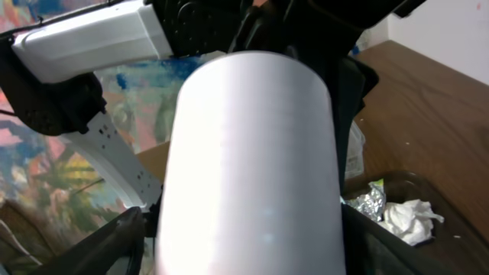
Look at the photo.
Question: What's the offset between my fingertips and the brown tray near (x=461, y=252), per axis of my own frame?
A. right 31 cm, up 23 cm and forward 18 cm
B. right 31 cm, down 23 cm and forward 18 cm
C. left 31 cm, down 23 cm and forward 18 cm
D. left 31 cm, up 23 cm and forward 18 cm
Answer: B. right 31 cm, down 23 cm and forward 18 cm

